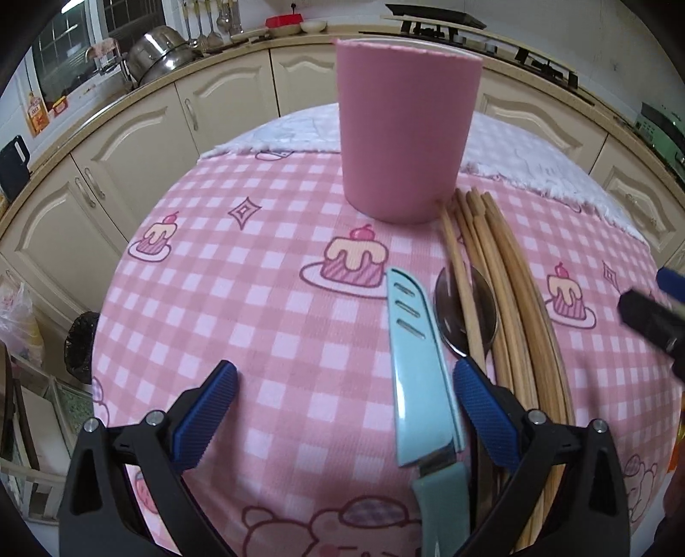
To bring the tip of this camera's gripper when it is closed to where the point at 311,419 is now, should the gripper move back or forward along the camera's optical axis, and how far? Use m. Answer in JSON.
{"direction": "back", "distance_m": 0.027}

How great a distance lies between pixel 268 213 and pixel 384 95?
0.363 feet

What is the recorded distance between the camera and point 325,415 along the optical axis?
4.09 inches

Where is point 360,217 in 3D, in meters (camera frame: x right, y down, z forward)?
(0.010, -0.045, 0.168)

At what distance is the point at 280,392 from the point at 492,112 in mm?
778

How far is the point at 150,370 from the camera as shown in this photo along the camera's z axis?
0.11m

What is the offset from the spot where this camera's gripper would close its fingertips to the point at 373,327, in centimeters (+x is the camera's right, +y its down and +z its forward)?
(1.4, -1.5, -0.4)

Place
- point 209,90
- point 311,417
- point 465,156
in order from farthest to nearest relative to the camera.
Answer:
1. point 209,90
2. point 465,156
3. point 311,417

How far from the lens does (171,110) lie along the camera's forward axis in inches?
24.19

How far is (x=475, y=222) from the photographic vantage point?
15.9 cm

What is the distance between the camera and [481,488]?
7.5 centimetres

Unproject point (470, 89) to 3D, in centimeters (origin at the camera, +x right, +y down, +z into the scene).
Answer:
(6.3, -9.9, 9.3)

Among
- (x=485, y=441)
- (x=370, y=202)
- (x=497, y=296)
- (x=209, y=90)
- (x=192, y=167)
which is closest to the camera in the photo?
(x=485, y=441)

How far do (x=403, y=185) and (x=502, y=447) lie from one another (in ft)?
0.45

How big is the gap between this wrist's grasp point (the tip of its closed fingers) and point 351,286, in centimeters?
3.6

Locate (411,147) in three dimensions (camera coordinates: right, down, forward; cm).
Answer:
(3.4, -7.1, 11.8)

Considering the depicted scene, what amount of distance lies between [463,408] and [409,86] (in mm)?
147

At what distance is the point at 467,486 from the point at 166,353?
162 millimetres

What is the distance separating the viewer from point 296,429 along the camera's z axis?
0.10 meters

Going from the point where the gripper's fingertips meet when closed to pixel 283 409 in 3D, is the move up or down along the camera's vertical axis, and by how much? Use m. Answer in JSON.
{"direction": "down", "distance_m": 0.019}

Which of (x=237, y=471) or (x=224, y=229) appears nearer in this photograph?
(x=237, y=471)

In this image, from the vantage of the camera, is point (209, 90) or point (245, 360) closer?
point (245, 360)

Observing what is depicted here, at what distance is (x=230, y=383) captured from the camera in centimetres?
10.3

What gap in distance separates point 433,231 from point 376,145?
67 mm

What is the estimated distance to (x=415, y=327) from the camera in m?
0.12

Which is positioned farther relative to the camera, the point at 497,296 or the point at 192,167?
the point at 192,167

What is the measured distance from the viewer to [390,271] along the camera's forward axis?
140mm
